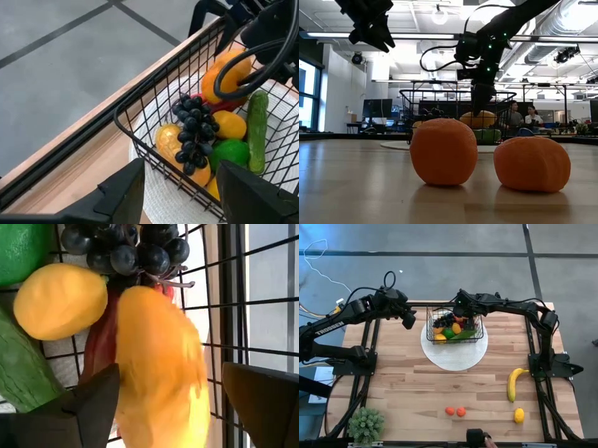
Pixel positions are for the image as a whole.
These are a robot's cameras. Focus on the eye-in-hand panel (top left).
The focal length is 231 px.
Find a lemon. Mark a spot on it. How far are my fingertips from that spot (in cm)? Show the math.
Where the fingertips would meet: pixel (185, 170), depth ~ 11.0 cm
Lemon: pixel (229, 124), depth ~ 37.1 cm
Forward = object depth - fingertip depth = 37.1 - 11.0 = 26.1 cm
Right of the fingertips ~ 9.5 cm
Down from the fingertips ~ -2.7 cm
Distance = sqrt(forward**2 + right**2 + down**2) = sqrt(26.1**2 + 9.5**2 + (-2.7)**2) = 27.9 cm
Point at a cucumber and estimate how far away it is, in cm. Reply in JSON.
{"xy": [258, 131], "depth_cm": 38.1}
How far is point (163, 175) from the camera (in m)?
0.372
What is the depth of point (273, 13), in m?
0.271
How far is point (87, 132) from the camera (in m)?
0.391
